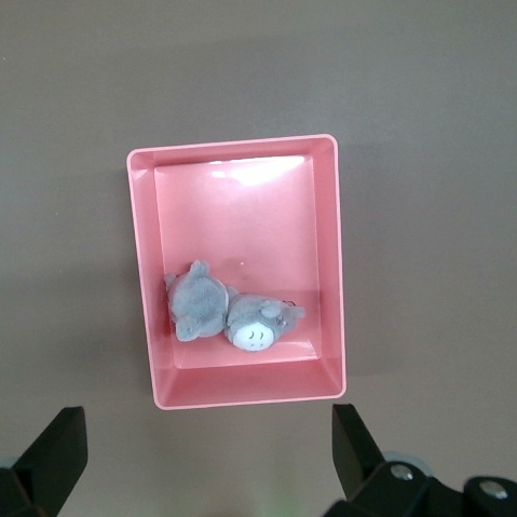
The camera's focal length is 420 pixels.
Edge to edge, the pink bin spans 9.7 inches.
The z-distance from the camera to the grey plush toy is 21.7 inches.
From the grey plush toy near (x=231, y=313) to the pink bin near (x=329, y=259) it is 5.7 inches.
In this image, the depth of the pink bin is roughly 21.2 inches.
